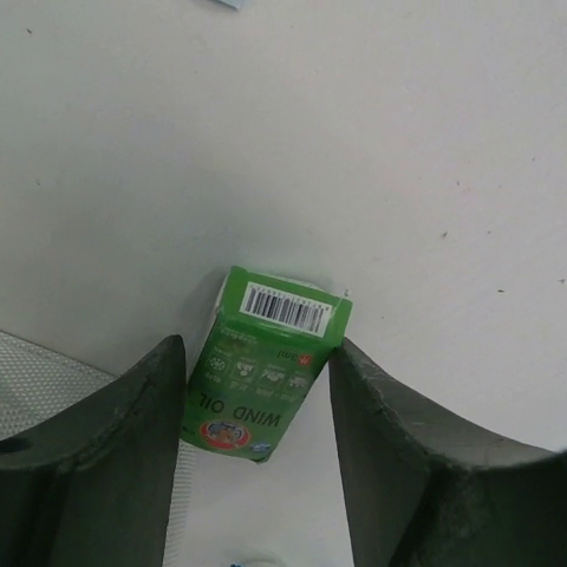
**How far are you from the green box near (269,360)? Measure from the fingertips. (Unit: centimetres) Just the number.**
1.4

